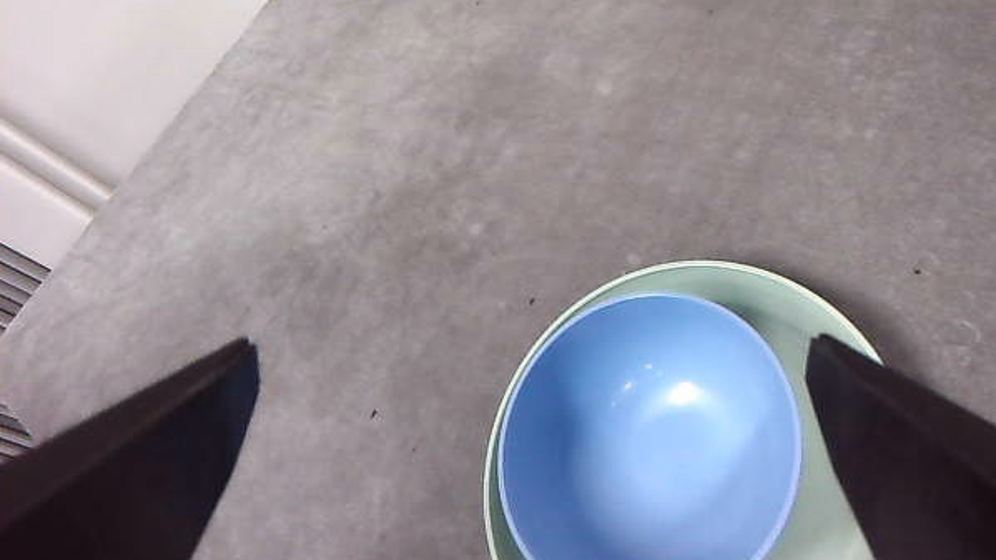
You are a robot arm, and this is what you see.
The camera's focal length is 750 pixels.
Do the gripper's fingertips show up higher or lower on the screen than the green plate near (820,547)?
The gripper's fingertips are higher in the image.
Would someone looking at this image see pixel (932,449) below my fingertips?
Yes.
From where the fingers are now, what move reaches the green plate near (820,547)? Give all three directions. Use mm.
It's 122 millimetres to the right, 189 millimetres down and 137 millimetres forward.
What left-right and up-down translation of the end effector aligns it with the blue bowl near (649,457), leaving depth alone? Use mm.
Jog 57 millimetres to the right and 190 millimetres down.
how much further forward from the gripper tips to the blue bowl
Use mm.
193 millimetres in the pointing direction.
